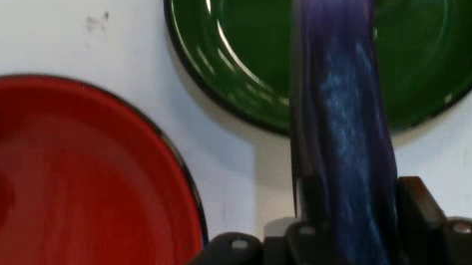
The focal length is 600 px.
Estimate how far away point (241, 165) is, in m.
0.388
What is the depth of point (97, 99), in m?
0.377
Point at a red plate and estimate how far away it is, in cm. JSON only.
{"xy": [86, 218], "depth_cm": 38.3}
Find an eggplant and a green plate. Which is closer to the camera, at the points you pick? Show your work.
Eggplant: pixel (343, 160), depth ≈ 17.8 cm
Green plate: pixel (445, 7), depth ≈ 41.0 cm
Depths: 17.8 < 41.0
Closer: eggplant
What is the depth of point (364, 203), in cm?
17.3
